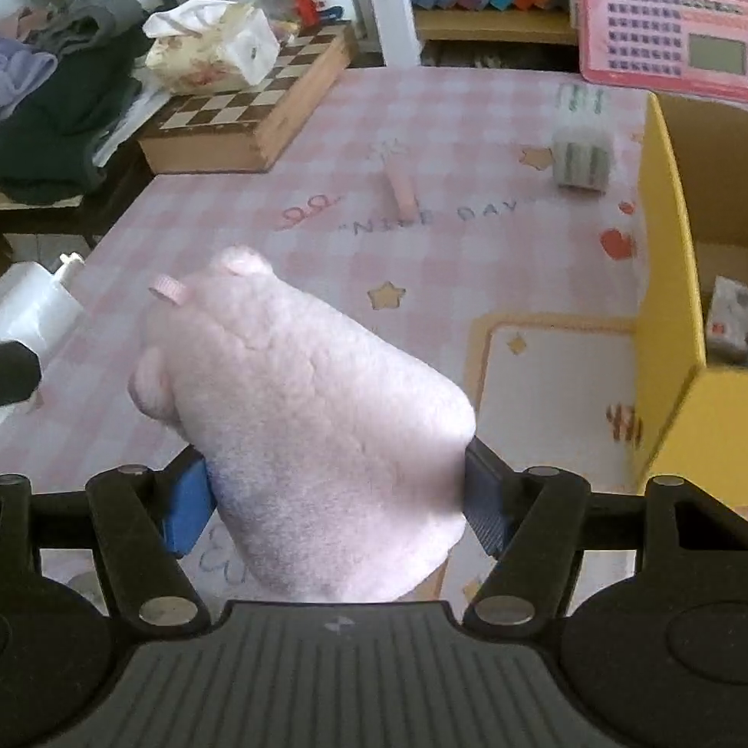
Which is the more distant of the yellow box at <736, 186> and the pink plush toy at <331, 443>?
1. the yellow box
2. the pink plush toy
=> 1
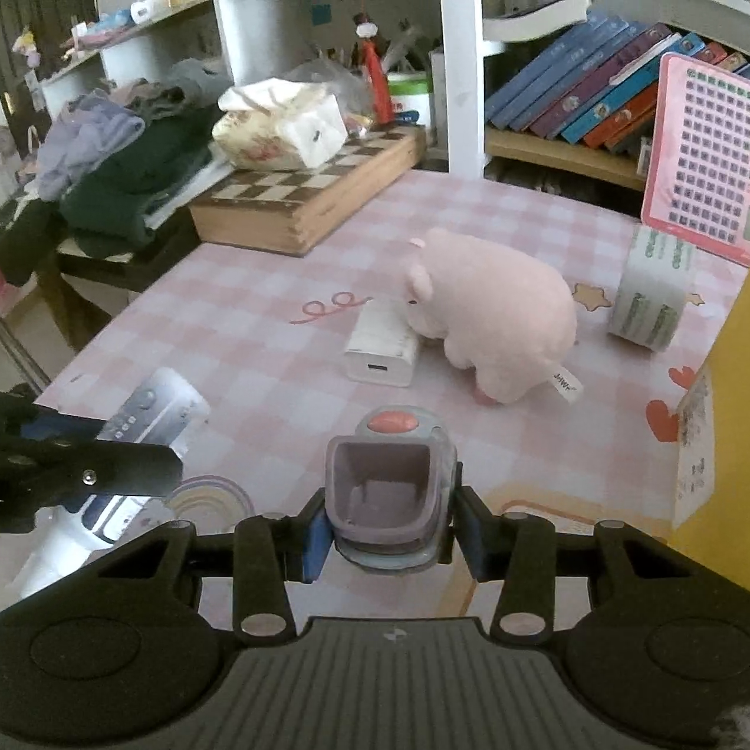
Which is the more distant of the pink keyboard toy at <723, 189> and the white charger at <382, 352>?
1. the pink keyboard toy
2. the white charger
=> 1
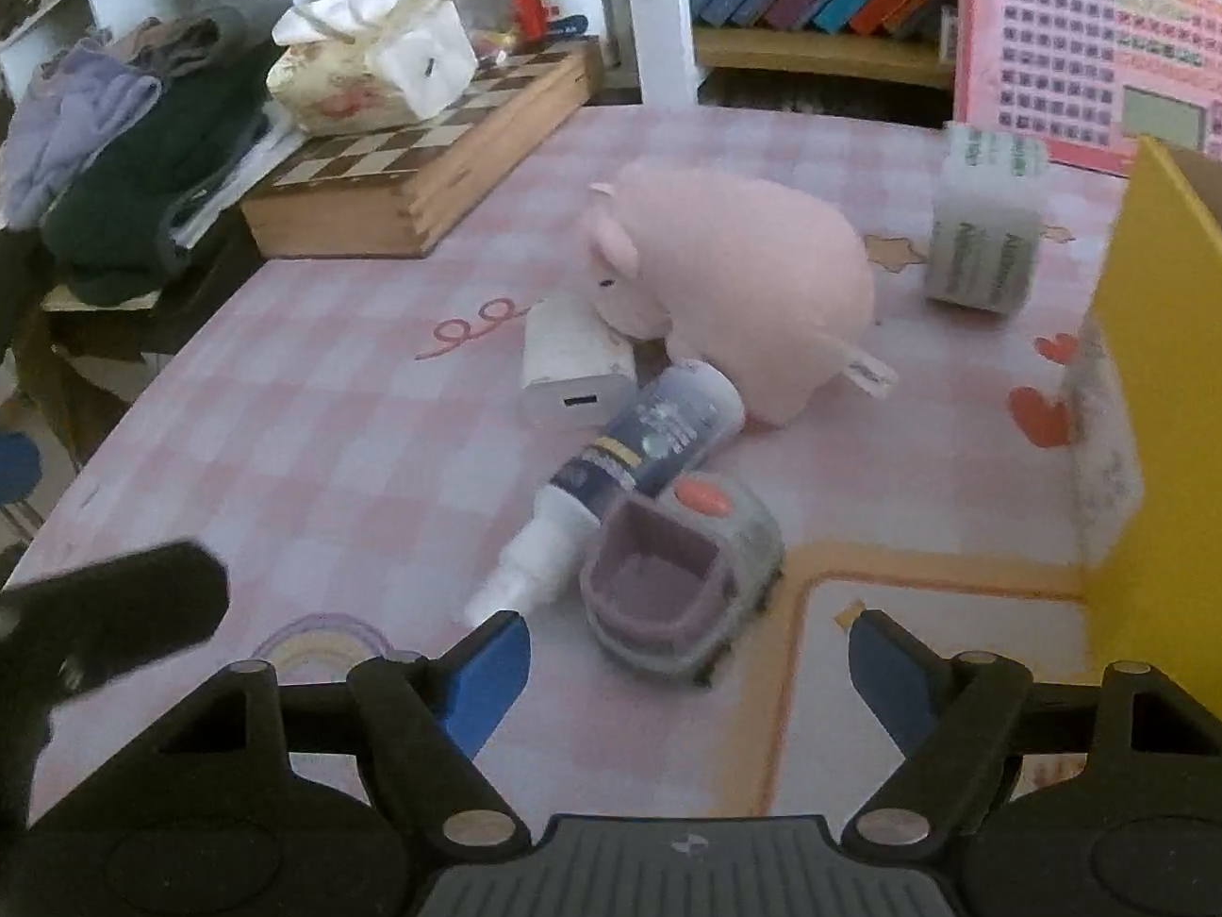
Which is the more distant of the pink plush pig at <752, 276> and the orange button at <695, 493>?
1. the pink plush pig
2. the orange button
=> 1
